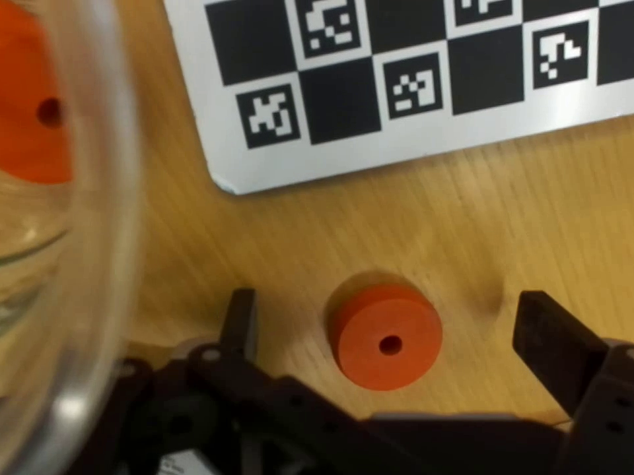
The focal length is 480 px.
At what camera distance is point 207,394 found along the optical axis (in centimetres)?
10.8

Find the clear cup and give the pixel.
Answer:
(100, 165)

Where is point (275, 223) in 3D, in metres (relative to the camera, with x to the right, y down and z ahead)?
(-0.013, -0.004, 0.152)

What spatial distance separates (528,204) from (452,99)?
0.050m

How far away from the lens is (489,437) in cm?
9.2

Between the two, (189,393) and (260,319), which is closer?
(189,393)

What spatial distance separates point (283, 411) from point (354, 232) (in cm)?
7.9

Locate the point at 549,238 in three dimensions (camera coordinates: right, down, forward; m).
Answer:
(0.079, 0.000, 0.168)

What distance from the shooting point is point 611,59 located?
0.445ft

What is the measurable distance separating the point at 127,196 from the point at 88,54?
1.56 inches

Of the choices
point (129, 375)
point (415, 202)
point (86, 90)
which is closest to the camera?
point (129, 375)

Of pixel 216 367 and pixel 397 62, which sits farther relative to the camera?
pixel 397 62

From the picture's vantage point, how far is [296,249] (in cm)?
15.6

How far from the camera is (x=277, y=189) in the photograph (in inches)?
5.83

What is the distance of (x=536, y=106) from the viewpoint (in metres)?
0.138

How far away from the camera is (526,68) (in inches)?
5.30

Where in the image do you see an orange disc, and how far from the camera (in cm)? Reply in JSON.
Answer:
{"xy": [371, 359], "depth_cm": 16.2}

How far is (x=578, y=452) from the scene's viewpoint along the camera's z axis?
7.8 centimetres

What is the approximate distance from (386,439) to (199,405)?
50 mm
